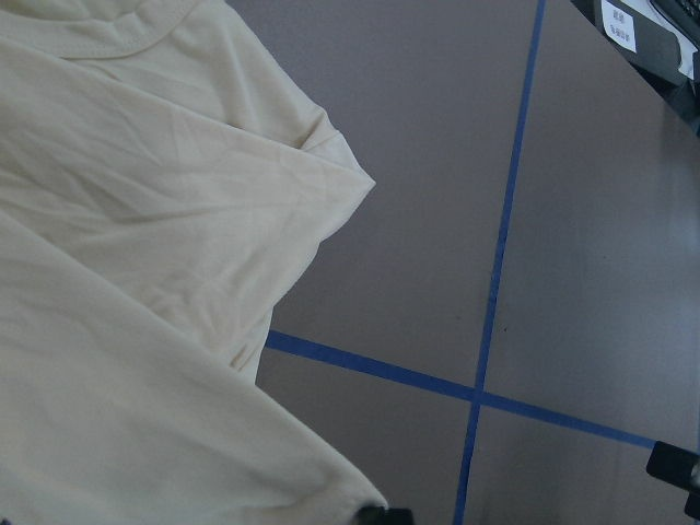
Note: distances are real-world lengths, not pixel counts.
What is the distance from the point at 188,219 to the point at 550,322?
0.327 meters

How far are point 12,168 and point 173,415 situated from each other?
12.9cm

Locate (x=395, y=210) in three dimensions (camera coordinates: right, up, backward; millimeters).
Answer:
(31, 38, -354)

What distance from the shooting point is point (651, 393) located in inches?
21.43

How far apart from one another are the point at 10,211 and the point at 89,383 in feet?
0.273

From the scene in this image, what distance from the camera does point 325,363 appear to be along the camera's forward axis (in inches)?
12.20

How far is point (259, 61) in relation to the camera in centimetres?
29.6

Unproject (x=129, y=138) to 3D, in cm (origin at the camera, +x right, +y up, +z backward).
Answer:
(-10.9, 6.3, -25.2)

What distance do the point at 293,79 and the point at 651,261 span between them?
0.465 metres

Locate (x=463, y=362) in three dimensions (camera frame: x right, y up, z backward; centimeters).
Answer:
(8.4, -7.2, -38.0)

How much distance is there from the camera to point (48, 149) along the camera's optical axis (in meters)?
0.231

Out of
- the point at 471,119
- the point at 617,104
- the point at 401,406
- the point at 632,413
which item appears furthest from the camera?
the point at 617,104

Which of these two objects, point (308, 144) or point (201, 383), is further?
point (308, 144)

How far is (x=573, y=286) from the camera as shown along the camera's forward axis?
0.474m

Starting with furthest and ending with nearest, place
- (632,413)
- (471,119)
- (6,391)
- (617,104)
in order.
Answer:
(617,104) > (632,413) > (471,119) > (6,391)

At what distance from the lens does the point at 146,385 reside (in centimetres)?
21.0

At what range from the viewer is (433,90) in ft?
1.273

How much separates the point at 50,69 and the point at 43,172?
49mm

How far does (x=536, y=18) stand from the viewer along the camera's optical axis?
477mm

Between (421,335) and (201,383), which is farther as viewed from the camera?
(421,335)

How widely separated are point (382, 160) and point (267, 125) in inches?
3.51

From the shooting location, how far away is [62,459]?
0.675 ft

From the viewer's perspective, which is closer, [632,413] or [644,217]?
[632,413]
